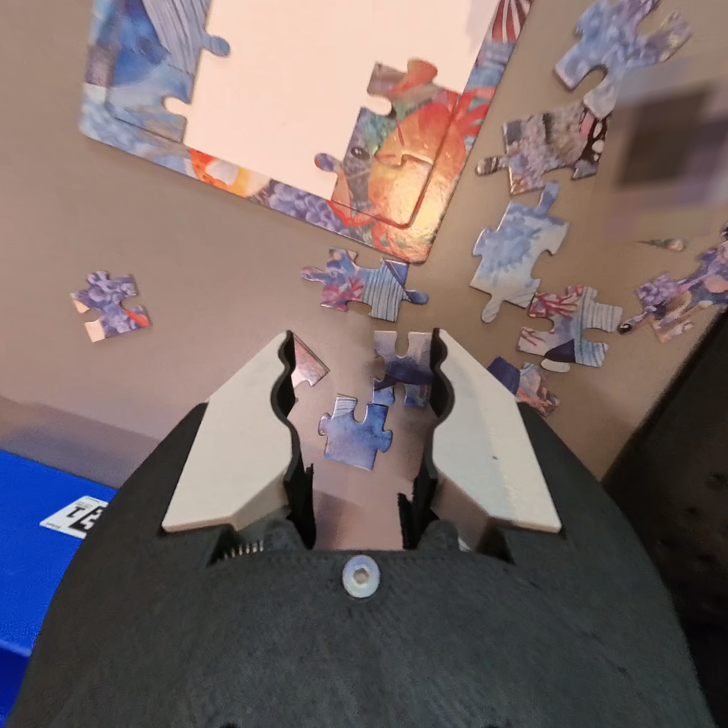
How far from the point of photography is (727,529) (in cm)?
16.2

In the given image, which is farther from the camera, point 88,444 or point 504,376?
point 88,444

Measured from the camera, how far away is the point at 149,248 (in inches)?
7.52

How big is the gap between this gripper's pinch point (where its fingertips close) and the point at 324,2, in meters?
0.165

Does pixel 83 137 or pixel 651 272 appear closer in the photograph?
pixel 651 272

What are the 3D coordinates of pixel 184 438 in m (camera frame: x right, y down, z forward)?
(-0.046, 0.019, 0.079)

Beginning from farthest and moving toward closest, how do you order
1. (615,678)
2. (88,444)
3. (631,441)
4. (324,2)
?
(88,444) > (631,441) > (324,2) > (615,678)

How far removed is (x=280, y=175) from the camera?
172 mm

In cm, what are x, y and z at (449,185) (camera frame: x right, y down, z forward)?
(4.5, -9.5, 16.2)

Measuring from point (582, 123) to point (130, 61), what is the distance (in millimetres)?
241

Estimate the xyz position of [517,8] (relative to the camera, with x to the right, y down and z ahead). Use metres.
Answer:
(0.072, -0.166, 0.142)

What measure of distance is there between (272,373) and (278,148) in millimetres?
141

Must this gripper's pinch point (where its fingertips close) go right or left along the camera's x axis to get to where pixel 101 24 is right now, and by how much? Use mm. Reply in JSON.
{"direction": "left", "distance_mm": 143}

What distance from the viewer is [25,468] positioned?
229 millimetres

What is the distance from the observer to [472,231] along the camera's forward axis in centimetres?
16.7

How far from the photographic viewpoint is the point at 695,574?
0.170 meters

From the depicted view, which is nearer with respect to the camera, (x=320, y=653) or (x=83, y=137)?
(x=320, y=653)

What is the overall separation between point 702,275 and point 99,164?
1.117 ft

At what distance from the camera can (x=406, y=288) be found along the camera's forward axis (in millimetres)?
177

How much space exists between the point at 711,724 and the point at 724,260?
0.203 meters

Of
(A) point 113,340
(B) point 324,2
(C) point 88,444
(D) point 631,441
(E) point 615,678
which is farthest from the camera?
(C) point 88,444

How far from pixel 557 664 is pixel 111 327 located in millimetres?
265

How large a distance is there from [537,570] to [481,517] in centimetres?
1.2

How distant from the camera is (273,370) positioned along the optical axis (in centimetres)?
10.4

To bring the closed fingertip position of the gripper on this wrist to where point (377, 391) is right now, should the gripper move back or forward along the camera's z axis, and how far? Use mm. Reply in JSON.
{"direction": "forward", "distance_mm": 41}

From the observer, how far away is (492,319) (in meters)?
0.174

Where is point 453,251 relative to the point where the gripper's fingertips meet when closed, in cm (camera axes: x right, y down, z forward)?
(5.0, -4.8, 1.9)
